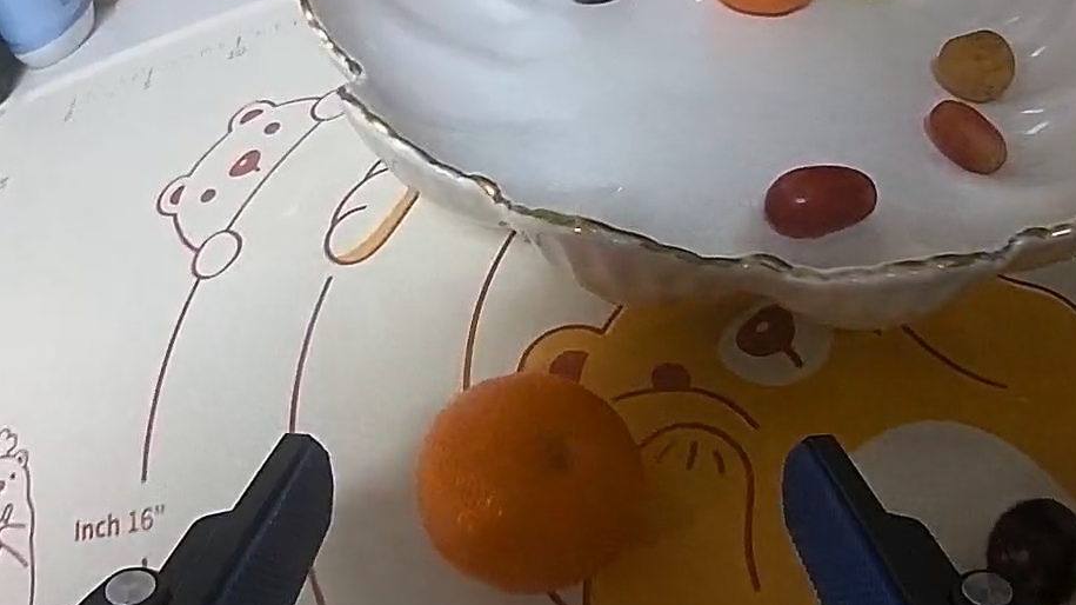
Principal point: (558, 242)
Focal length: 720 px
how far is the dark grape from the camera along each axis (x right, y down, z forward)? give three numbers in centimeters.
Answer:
(10.7, 6.3, 12.3)
